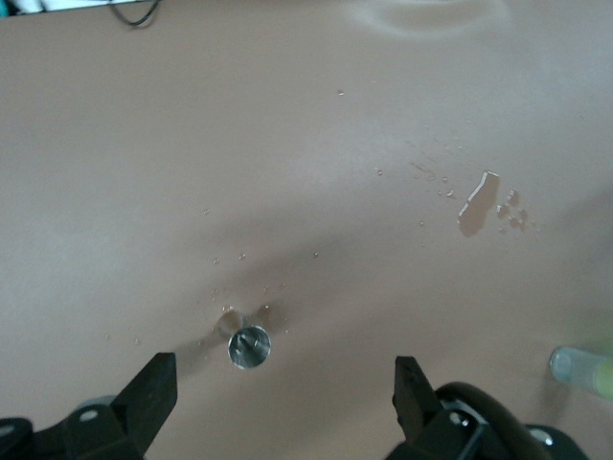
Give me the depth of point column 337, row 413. 57.1 centimetres
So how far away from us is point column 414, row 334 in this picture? 62.6 centimetres
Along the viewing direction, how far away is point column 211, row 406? 50.4 centimetres
